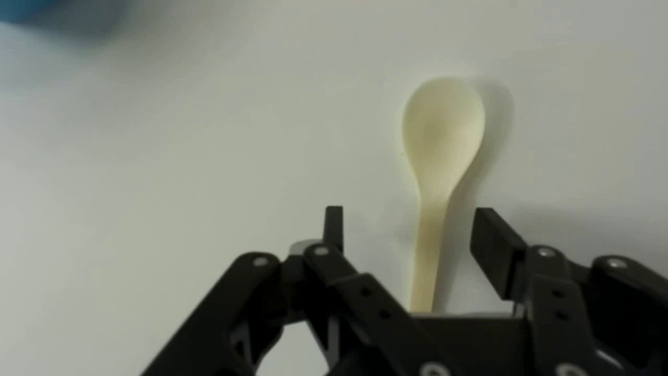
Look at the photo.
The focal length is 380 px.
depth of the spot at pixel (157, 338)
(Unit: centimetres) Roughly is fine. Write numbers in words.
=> twenty-two centimetres
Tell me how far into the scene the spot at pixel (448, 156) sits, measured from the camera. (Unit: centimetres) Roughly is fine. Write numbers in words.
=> seventeen centimetres
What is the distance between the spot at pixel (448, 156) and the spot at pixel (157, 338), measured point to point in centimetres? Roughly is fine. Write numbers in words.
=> nineteen centimetres
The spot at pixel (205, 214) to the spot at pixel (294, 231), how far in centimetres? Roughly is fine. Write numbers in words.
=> five centimetres
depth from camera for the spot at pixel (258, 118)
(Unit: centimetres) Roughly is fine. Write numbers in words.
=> twenty centimetres
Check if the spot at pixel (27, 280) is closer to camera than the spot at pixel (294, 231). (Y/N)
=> N
